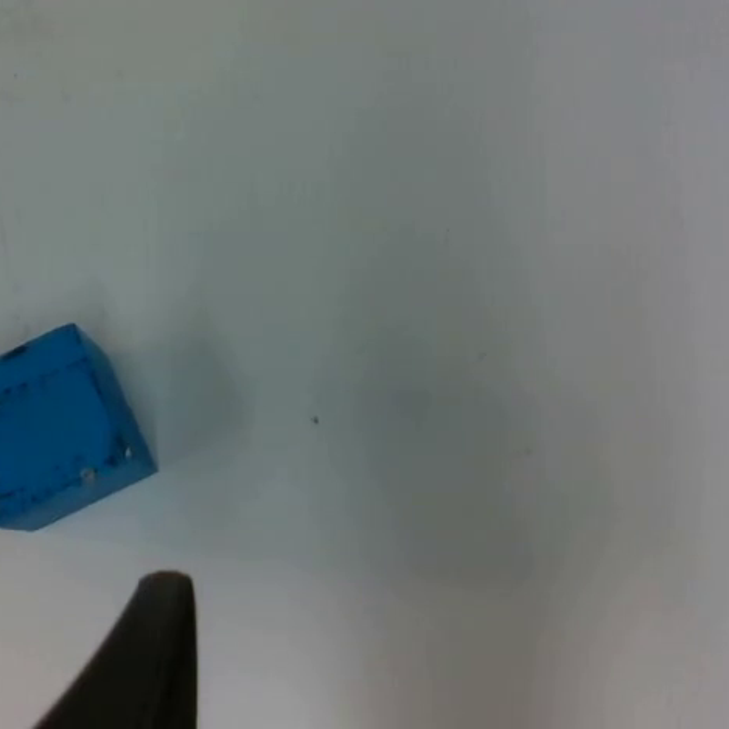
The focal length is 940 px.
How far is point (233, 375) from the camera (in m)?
0.350
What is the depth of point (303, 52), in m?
0.374
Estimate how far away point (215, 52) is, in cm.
37.7
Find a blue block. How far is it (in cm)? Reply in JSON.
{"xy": [39, 428], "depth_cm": 30.0}
